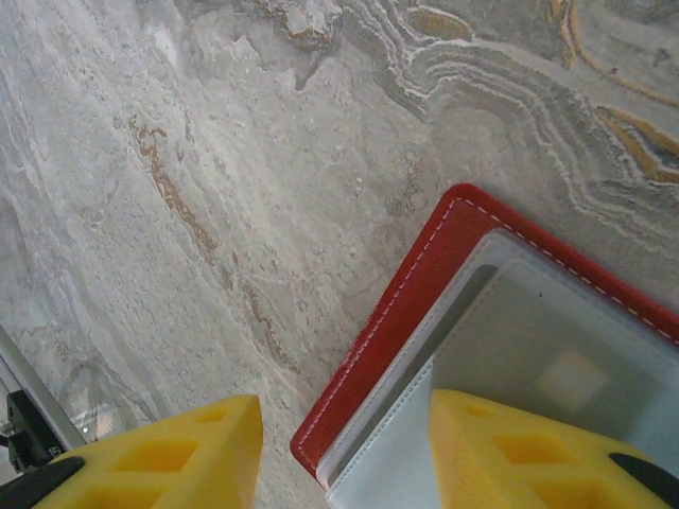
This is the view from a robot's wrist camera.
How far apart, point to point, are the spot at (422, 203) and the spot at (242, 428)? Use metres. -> Roughly 0.064m
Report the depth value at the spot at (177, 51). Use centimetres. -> Roughly 14.7cm
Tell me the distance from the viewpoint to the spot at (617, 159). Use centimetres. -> Roughly 7.6cm
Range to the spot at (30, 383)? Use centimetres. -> Roughly 32.2cm
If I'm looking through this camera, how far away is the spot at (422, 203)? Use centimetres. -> Roughly 10.1cm
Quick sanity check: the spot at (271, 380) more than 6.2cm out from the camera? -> Yes
